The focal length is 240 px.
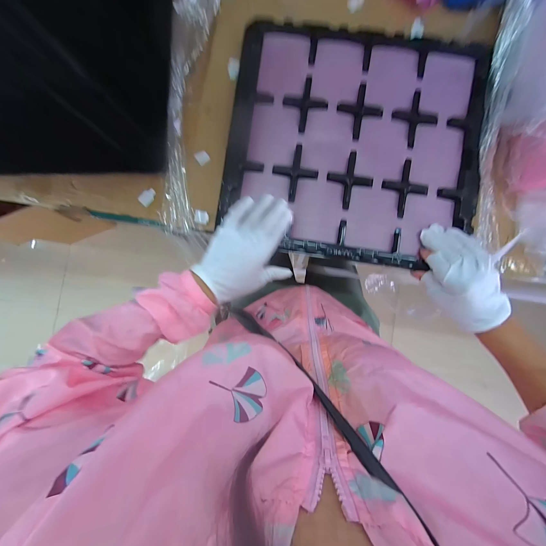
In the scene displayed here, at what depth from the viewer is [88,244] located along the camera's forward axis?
3.771 feet

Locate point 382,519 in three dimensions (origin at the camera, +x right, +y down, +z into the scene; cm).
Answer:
(5.9, 13.2, 12.7)

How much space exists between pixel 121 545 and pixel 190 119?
1.493ft

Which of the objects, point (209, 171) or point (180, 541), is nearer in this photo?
point (180, 541)

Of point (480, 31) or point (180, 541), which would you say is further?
point (480, 31)

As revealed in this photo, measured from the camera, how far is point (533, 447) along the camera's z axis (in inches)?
7.37

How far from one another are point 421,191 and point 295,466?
377 mm

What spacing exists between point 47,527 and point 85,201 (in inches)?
16.35

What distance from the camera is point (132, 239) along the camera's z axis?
1263 mm

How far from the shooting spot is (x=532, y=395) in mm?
276

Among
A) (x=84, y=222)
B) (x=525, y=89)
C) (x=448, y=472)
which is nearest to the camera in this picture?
(x=448, y=472)

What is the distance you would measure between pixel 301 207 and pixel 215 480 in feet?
1.04

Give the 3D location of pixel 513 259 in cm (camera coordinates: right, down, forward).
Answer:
(37.0, -2.1, 36.5)

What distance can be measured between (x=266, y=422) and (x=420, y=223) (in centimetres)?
33.5

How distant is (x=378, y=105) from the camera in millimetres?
352

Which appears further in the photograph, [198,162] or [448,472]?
[198,162]

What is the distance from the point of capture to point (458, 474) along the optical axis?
0.519 feet

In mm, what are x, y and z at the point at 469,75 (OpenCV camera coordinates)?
(290, -292, 350)

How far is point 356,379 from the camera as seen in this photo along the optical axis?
0.23 metres

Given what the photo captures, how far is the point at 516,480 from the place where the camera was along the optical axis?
0.15 m

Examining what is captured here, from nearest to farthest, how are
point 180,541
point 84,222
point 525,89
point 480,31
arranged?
1. point 180,541
2. point 525,89
3. point 480,31
4. point 84,222

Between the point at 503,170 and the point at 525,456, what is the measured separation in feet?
1.25

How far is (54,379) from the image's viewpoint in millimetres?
205
